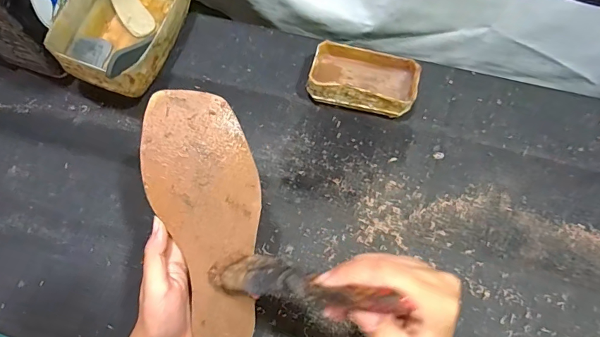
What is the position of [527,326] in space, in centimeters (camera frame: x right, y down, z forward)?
(23.2, 16.4, 43.4)

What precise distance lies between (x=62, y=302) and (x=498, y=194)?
52.7 cm

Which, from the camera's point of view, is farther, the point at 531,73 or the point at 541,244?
the point at 531,73

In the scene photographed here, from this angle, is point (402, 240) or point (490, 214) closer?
point (402, 240)

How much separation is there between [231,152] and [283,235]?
167 millimetres

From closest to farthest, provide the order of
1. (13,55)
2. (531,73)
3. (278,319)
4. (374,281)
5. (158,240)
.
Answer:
1. (374,281)
2. (158,240)
3. (278,319)
4. (13,55)
5. (531,73)

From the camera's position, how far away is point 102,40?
52.2 cm

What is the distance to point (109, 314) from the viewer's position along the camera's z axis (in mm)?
414

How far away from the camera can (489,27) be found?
0.734 m

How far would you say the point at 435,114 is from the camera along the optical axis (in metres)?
0.521

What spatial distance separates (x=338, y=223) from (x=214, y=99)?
221 millimetres

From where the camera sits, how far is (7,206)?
0.447 metres

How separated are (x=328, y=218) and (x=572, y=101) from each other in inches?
13.69

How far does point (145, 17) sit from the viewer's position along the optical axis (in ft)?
1.784

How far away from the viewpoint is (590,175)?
50.7cm

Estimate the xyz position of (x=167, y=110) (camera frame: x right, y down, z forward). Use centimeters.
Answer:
(-10.4, -4.5, 30.6)

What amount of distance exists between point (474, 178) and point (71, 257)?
19.28 inches

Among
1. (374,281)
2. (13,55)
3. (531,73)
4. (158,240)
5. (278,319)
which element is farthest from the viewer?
(531,73)

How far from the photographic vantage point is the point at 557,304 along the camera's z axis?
44.4 centimetres

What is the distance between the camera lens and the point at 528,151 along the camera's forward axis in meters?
0.511

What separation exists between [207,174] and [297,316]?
20.1cm

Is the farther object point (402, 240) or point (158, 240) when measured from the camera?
point (402, 240)

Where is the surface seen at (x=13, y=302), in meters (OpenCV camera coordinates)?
(-0.318, 0.149, 0.410)
